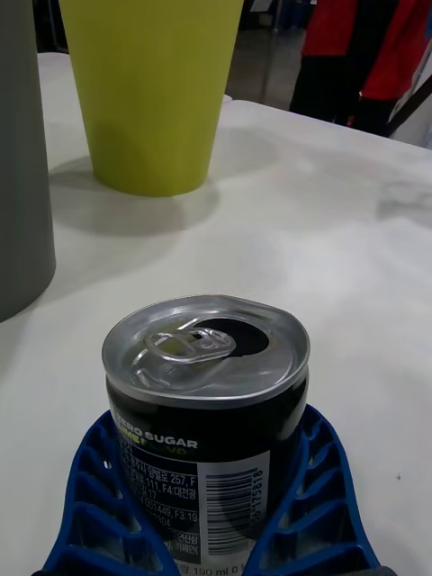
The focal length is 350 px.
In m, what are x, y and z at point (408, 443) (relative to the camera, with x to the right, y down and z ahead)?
(0.129, 0.103, 0.235)

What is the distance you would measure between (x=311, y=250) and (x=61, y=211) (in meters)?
0.284

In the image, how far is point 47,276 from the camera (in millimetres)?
296

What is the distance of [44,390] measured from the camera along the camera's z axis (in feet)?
0.758

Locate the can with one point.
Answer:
[204,405]

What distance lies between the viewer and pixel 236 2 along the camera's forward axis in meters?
0.340

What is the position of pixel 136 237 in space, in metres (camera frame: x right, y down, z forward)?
(-0.083, -0.056, 0.375)

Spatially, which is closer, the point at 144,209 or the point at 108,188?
the point at 144,209

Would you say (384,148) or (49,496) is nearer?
(49,496)

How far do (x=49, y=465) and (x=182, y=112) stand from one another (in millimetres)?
349

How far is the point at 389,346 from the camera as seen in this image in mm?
301

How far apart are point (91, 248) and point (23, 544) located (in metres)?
0.247

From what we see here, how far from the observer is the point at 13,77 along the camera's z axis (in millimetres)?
195

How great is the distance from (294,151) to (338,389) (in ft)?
1.635

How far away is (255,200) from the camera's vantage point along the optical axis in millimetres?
473

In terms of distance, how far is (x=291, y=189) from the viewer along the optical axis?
0.515 m

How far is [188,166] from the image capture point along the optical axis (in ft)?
1.430
